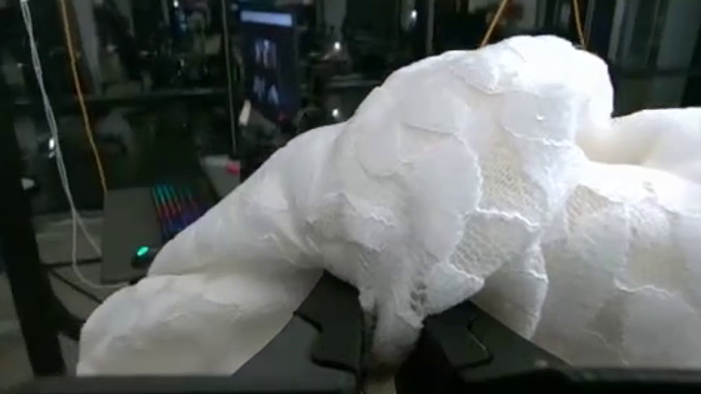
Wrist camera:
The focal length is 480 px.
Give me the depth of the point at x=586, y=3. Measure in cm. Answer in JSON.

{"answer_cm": 414.0}

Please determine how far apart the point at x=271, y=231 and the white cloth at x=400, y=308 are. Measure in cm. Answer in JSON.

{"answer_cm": 3.2}

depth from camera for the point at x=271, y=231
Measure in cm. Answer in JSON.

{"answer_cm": 9.7}

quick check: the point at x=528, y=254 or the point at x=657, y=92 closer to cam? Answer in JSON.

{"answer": "point at x=528, y=254"}

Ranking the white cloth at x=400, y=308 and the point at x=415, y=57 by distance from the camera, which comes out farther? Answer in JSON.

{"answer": "point at x=415, y=57"}

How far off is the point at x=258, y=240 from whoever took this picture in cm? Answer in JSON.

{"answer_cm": 9.8}

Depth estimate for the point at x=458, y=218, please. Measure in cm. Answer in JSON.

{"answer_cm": 8.3}

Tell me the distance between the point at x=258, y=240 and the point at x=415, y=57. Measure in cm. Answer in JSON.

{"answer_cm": 400.5}

